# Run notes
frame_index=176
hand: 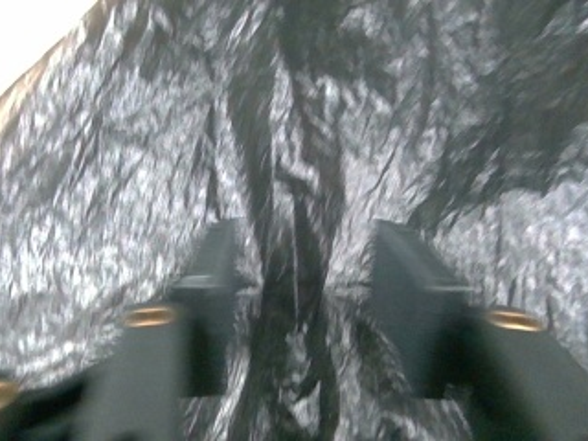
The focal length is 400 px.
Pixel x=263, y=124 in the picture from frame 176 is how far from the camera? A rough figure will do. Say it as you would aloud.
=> six inches
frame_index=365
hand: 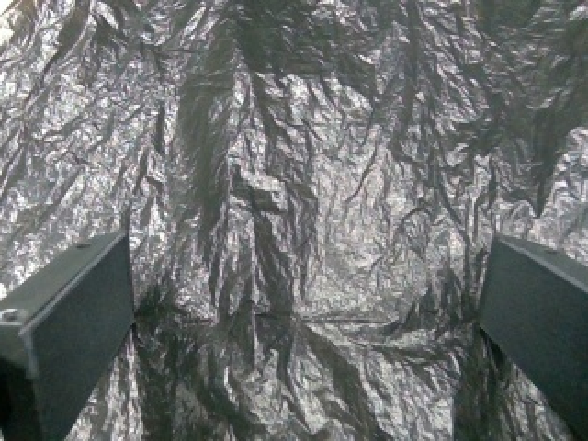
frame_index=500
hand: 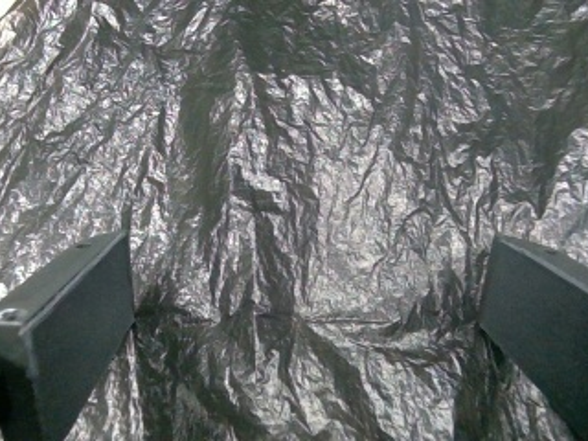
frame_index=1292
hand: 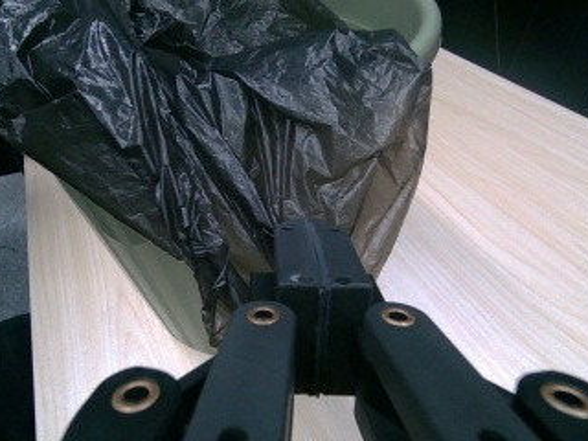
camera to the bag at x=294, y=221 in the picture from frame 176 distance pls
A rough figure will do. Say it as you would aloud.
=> five inches
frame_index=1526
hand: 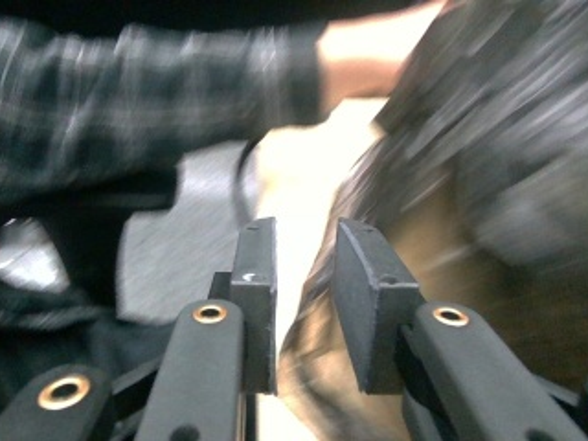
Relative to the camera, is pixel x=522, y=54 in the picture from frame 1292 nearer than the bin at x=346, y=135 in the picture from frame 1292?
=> no
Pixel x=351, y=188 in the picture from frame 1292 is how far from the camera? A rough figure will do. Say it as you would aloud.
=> five inches
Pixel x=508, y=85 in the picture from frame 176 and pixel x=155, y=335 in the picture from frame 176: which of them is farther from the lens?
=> pixel x=508, y=85 in the picture from frame 176
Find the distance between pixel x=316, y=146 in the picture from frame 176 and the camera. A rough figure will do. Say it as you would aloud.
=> six inches
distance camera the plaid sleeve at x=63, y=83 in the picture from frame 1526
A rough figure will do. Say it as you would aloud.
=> eleven inches
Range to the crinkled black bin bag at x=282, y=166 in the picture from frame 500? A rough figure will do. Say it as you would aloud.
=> five inches
